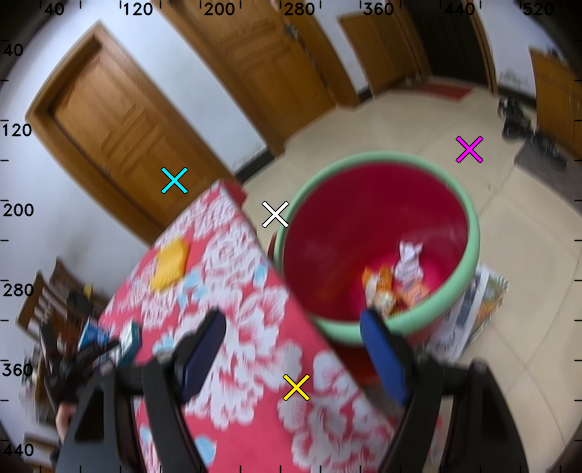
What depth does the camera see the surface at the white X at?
1296mm

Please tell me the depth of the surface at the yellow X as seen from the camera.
138mm

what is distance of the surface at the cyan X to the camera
1712mm

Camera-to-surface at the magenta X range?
805mm

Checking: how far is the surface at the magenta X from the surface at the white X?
1194mm

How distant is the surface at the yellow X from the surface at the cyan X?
2025mm

